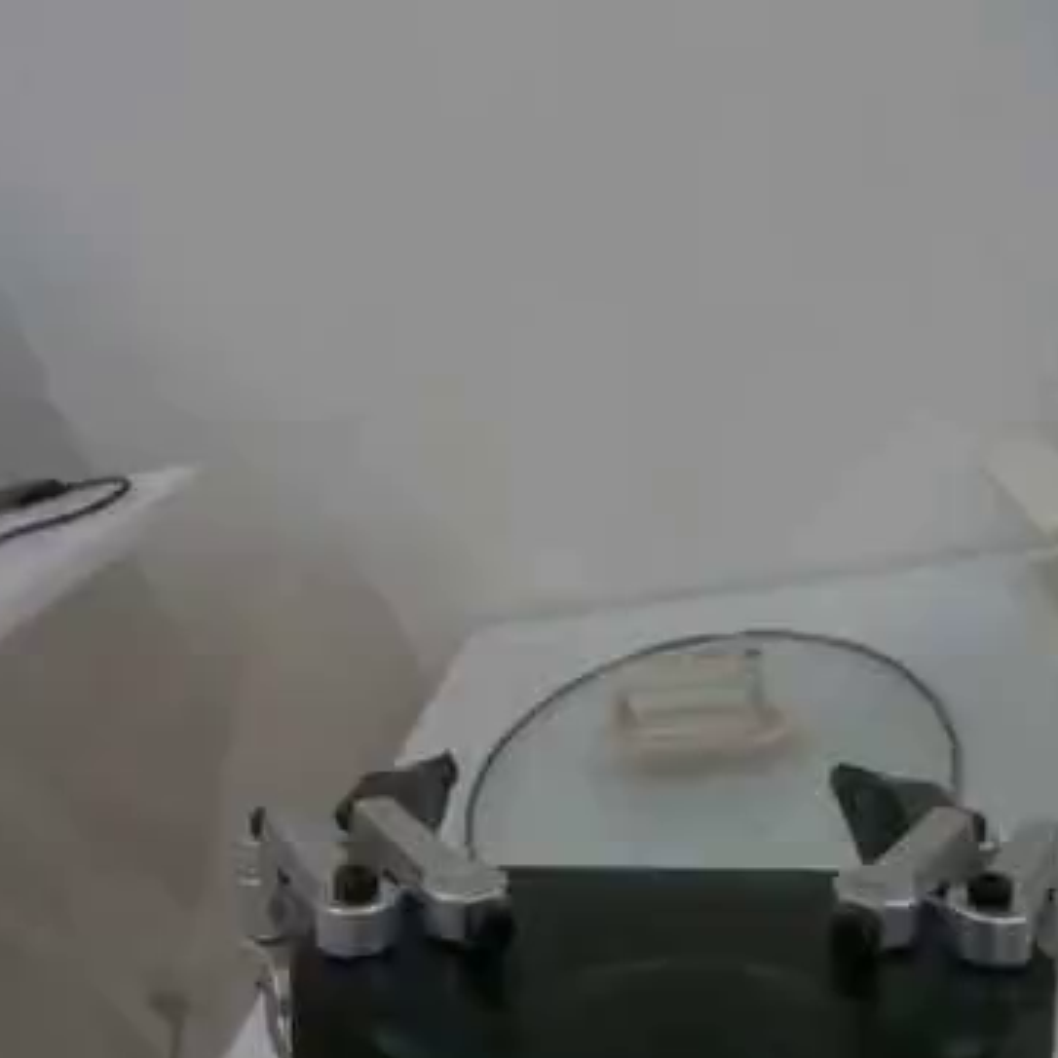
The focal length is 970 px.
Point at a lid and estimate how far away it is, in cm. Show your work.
Pixel: (667, 764)
Edge pixels: (498, 749), (957, 749)
Size in the image = 957 - 498 = 459 px
Actual size ~ 28.8 cm
Depth = focal length * actual size / size in the image = 970 * 28.8 / 459 = 60.9 cm
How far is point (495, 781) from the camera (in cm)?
61.4
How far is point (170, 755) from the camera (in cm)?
99.8
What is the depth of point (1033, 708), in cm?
54.5
